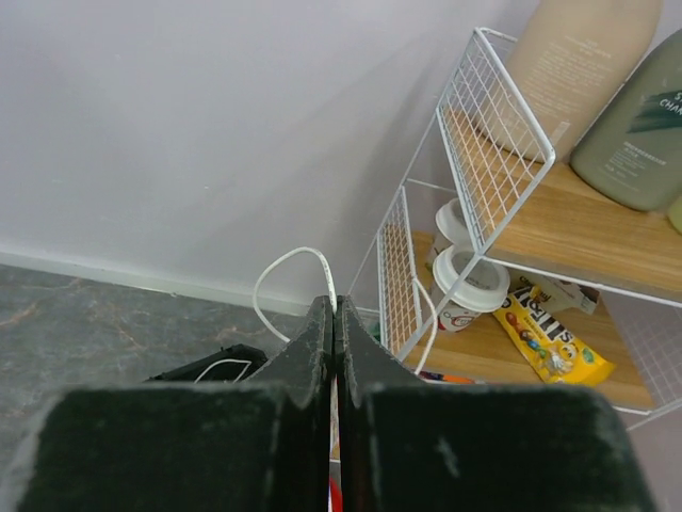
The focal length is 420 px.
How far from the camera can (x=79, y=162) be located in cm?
51.9

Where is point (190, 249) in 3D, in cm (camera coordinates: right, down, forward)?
(-22.4, -1.1, 62.5)

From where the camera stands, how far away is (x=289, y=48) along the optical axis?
0.419 m

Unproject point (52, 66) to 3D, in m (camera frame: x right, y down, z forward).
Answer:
(-0.302, -0.200, 0.434)

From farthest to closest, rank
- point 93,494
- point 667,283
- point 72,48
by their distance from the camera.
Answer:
point 72,48, point 667,283, point 93,494

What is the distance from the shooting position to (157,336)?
0.598 meters

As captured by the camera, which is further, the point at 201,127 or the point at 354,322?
the point at 201,127

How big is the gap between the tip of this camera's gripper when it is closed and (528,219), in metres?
0.204

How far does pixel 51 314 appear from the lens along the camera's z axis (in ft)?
1.893

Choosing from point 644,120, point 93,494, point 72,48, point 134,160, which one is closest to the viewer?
point 93,494

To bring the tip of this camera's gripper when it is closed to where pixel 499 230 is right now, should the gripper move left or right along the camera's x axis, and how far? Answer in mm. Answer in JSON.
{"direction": "right", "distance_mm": 98}

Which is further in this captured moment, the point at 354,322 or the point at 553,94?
the point at 553,94

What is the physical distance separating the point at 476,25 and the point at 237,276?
47.5 cm

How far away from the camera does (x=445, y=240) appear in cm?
42.9

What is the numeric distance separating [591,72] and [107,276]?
0.659m

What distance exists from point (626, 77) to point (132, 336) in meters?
0.632

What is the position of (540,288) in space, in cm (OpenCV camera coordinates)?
(21.9, 3.5, 45.0)

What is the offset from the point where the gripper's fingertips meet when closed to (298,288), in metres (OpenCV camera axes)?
(-0.064, 0.034, 0.539)

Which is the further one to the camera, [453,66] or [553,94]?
[453,66]

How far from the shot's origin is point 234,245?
2.036ft

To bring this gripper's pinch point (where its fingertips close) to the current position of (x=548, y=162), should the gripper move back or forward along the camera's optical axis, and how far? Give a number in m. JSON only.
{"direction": "forward", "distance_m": 0.066}

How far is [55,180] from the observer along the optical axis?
1.770 feet

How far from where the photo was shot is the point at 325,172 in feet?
1.728

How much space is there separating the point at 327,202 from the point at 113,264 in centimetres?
35.5

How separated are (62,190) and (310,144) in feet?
1.120

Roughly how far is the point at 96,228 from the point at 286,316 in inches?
12.22

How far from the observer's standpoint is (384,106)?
463 mm
